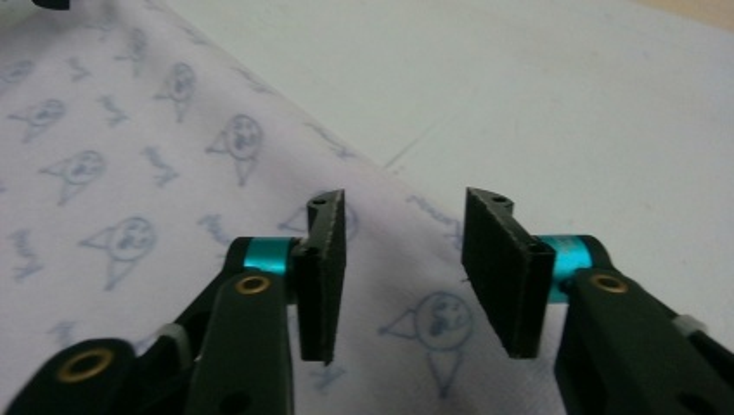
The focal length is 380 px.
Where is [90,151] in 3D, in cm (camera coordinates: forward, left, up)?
(17.1, 12.6, 2.6)

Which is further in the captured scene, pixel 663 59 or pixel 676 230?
pixel 663 59

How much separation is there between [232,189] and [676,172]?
0.17 m

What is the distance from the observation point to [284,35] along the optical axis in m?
0.23

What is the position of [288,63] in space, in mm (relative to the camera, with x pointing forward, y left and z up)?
(211, 44, 81)

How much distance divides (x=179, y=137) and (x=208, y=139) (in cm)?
1.8

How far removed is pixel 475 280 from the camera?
9.5 centimetres

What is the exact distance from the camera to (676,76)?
17.4 centimetres

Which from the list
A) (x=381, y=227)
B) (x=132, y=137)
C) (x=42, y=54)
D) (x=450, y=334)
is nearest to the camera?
(x=450, y=334)

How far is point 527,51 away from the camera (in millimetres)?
195

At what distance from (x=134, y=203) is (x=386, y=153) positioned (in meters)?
0.11

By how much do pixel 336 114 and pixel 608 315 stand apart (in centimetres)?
14.9

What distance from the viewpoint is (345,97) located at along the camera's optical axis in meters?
0.19

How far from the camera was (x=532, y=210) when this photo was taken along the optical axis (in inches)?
5.72

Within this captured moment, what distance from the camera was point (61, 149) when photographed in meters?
0.17

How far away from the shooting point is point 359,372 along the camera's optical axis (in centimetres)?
10.8

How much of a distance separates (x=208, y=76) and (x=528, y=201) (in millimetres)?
145

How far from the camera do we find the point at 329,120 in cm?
18.3

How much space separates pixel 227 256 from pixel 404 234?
0.06 metres

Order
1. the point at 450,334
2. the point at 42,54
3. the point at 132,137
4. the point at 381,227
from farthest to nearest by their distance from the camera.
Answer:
the point at 42,54, the point at 132,137, the point at 381,227, the point at 450,334

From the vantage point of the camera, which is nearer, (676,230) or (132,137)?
(676,230)

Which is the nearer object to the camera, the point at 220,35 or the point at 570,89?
the point at 570,89

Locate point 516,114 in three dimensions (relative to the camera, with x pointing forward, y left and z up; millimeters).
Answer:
(172, -69, 42)
